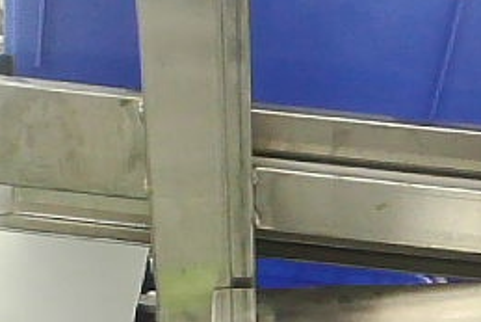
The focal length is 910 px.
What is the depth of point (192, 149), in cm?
55.4
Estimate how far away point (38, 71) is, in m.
0.652
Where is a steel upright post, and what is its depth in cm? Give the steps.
Location: (194, 114)
Opposite edges: (150, 207), (251, 205)
Apparent size = √((251 - 150)² + (207 - 205)²) = 101 px
Real size ≈ 6.2 cm
Distance from the camera = focal length × real size / apparent size = 910 × 6.2 / 101 = 55.9 cm
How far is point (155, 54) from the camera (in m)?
0.536
